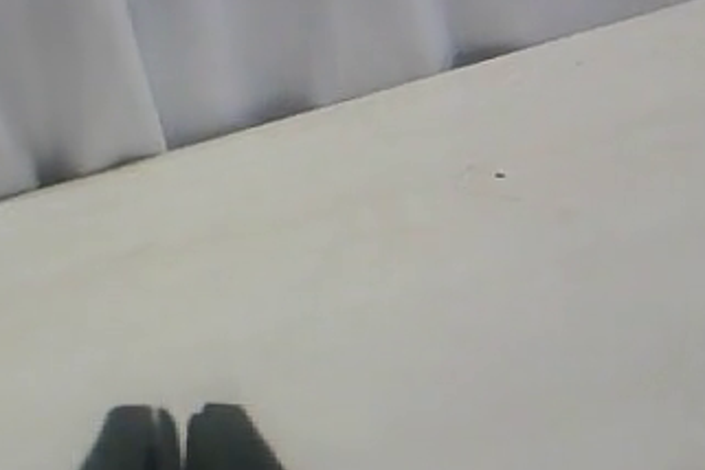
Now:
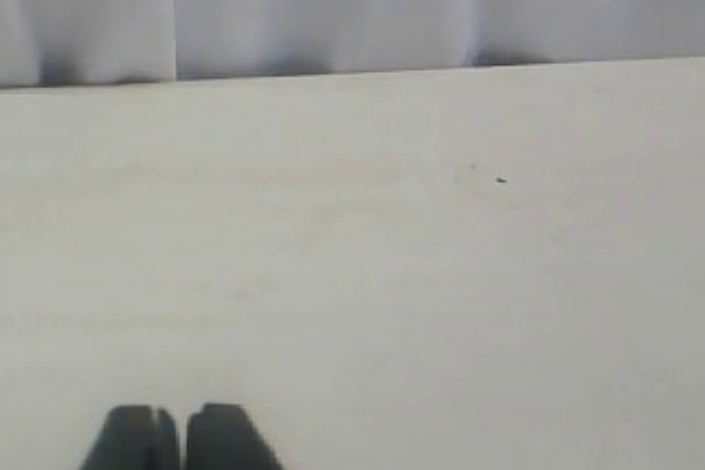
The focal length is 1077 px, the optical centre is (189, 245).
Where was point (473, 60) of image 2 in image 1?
[450, 62]
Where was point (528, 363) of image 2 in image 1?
[559, 351]
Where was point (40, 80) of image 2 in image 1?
[37, 182]
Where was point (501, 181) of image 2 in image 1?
[500, 175]
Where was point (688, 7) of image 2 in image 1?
out of view
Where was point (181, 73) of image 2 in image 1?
[170, 143]
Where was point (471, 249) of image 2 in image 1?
[482, 250]
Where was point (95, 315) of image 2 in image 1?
[127, 400]
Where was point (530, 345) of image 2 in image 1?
[558, 333]
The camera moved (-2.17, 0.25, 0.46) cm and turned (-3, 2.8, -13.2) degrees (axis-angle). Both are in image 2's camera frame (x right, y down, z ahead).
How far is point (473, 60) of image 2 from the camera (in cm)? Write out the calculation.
In image 1: (450, 62)
Lens distortion: small
Without the rotation = (450, 62) rotated by (3, -2.8, 13.2) degrees = (438, 65)
Parallax in x = 438 - 473 = -35 px
Pixels from centre = 438 - 189 = 249 px
Depth = (focal length * move right - pixels from centre * move ahead) / parallax = (1077 * (-2.17) - 249 * 0.46) / (-35) = (-2337.09 - 114.54) / (-35) = -2451.63 / (-35) = 70.0 cm
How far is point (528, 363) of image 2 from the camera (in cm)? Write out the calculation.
In image 1: (559, 351)
Lens distortion: small
Without the rotation = (559, 351) rotated by (3, -2.8, 13.2) degrees = (473, 368)
Parallax in x = 473 - 528 = -55 px
Pixels from centre = 473 - 189 = 284 px
Depth = (focal length * move right - pixels from centre * move ahead) / parallax = (1077 * (-2.17) - 284 * 0.46) / (-55) = (-2337.09 - 130.64) / (-55) = -2467.73 / (-55) = 44.9 cm
